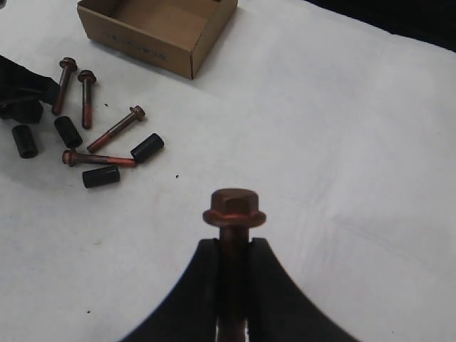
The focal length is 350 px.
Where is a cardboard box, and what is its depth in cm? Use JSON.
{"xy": [173, 45], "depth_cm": 39.3}
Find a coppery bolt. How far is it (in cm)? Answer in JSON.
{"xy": [86, 76], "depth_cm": 40.8}
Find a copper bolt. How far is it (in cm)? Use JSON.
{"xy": [68, 64], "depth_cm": 41.7}
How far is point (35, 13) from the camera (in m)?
0.46
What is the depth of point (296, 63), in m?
0.46
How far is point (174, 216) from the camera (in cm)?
36.2
